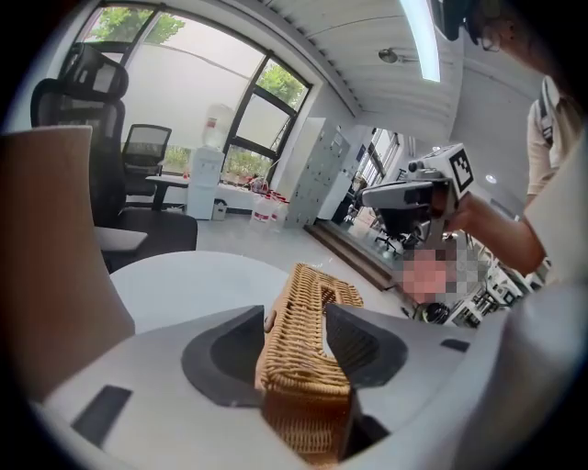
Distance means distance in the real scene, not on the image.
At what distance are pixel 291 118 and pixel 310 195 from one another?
1431 millimetres

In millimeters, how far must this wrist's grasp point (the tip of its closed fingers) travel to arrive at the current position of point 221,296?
175

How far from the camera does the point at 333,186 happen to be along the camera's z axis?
8.542ft

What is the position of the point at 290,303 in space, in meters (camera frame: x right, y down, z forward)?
(-0.006, 0.080, 0.153)

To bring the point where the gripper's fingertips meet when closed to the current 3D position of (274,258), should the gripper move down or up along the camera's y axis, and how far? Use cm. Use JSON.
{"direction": "down", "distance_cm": 20.6}

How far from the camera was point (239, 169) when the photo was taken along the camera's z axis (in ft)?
6.677

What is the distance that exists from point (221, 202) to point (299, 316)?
196.3cm

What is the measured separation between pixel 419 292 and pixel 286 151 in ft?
9.968

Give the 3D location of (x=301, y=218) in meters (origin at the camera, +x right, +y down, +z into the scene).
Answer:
(0.116, -0.338, 2.578)

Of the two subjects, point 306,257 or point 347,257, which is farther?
point 347,257

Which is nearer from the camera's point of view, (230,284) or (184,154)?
(230,284)

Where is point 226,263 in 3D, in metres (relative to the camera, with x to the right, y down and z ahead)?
(-0.151, 0.061, 0.278)

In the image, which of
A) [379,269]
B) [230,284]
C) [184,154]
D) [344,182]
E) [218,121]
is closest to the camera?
[230,284]

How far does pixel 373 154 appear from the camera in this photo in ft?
13.473

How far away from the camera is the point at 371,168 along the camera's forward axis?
177.90 inches

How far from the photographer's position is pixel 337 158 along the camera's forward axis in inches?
88.12

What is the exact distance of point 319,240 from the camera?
8.256 feet

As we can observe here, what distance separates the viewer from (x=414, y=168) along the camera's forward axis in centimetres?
18.8

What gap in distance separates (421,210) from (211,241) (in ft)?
5.270

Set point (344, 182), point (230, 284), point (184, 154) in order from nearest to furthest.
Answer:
point (230, 284), point (184, 154), point (344, 182)

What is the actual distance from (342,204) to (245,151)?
2417 millimetres

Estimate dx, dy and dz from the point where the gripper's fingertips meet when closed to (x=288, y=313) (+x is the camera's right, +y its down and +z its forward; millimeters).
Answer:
(-16, 32, 30)

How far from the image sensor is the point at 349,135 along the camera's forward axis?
262.8 cm

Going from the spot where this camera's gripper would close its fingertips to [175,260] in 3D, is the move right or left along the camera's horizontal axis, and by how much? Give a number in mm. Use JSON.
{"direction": "left", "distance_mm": 245}

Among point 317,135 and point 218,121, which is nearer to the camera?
point 218,121

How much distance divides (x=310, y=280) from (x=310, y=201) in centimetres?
237.4

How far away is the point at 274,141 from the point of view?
2.123 metres
